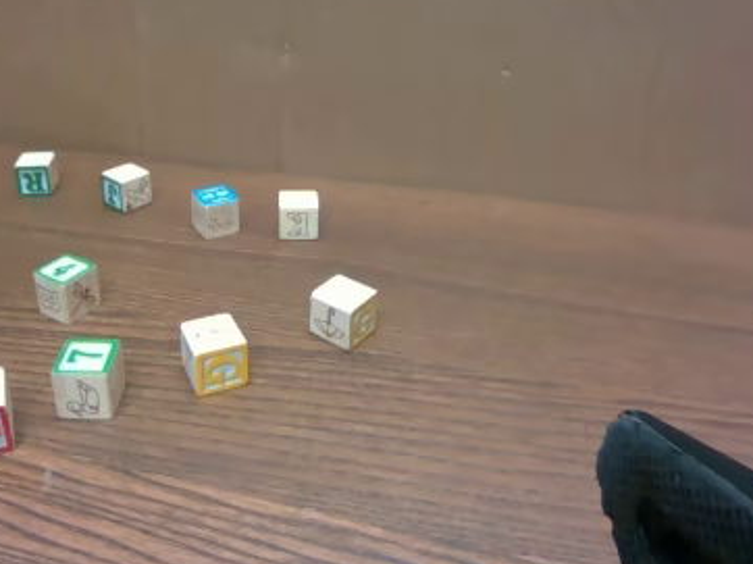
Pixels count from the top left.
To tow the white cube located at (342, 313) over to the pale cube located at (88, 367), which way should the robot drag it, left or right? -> left
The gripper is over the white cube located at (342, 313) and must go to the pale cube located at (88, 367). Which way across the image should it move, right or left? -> left
